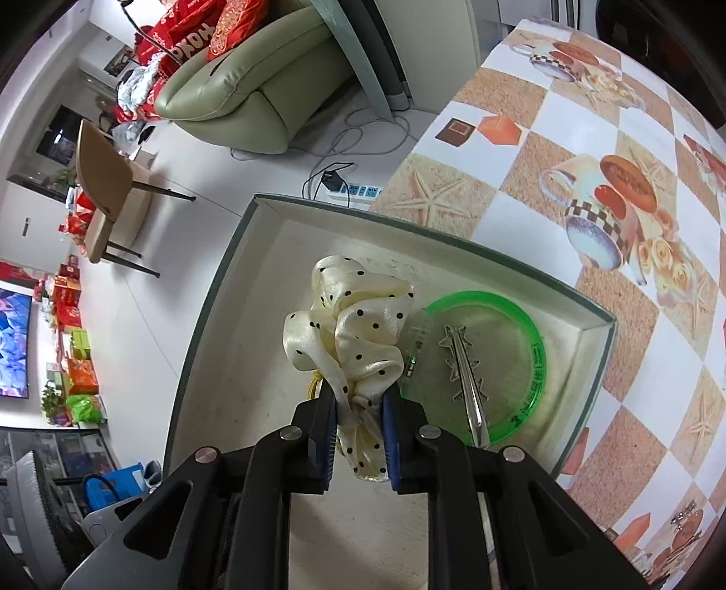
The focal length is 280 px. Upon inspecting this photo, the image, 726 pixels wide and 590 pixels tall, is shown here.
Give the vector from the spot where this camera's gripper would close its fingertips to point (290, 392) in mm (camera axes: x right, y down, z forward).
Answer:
(-41, 14, 33)

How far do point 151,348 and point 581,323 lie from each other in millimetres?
1591

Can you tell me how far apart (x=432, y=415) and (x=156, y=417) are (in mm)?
1518

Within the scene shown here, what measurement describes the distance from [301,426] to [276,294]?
112 millimetres

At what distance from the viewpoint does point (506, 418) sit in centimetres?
11.8

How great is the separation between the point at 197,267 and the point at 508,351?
4.103ft

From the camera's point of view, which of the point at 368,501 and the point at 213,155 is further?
the point at 213,155

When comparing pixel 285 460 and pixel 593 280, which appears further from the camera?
pixel 593 280

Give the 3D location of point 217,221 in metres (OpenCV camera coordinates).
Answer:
(-0.608, -0.389, 1.077)

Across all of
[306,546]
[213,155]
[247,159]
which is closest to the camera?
[306,546]

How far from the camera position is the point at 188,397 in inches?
6.50

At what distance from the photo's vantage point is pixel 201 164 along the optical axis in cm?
125.2

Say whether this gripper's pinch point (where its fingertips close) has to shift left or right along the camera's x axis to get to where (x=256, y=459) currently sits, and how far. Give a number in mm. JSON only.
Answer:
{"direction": "left", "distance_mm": 28}

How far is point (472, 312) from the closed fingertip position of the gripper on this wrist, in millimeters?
67

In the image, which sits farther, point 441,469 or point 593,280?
point 593,280

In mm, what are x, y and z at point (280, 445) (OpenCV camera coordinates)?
(-22, 39, 72)

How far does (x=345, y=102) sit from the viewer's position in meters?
0.92

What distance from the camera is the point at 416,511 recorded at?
12.4 cm

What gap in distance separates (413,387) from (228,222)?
1141 mm

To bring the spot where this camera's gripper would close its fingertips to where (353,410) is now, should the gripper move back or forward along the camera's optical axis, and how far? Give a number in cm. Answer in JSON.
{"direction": "back", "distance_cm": 2.2}

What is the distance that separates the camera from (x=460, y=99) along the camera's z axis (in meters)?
0.16

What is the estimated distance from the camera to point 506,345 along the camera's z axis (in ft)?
0.41

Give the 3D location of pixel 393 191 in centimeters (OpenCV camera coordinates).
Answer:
(2.4, -7.5, 16.4)

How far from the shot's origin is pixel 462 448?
0.07m

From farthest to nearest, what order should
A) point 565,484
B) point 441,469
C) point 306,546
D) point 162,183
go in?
point 162,183 → point 306,546 → point 565,484 → point 441,469

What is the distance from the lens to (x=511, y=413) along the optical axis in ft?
0.39

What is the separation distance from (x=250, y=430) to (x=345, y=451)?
9.0 centimetres
